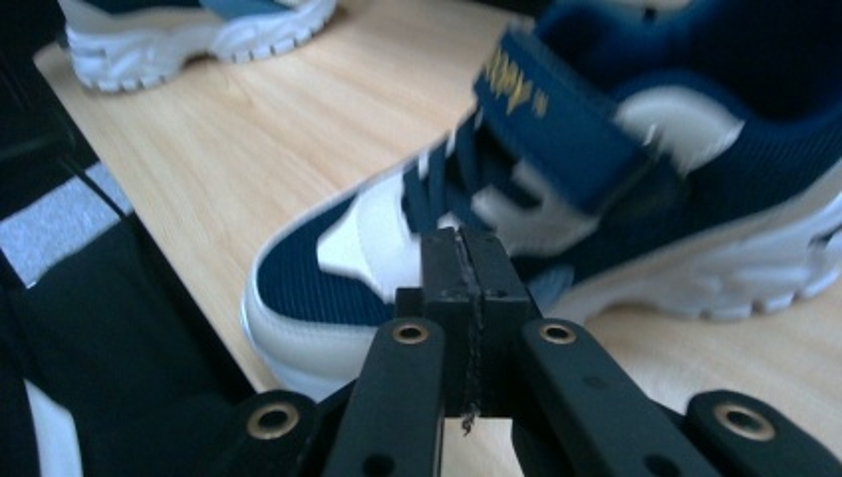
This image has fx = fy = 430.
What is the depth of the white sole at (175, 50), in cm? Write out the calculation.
Real span ~ 18.6 cm
Edge pixels: (71, 61), (310, 36)
Span in pixels = sqrt((310 - 71)**2 + (61 - 36)**2) = 240 px
Distance from the camera = focal length * real span / span in pixels = 430 * 18.6 / 240 = 33.3 cm
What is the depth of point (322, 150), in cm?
25.8
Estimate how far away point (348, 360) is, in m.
0.127
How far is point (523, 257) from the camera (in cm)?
11.2
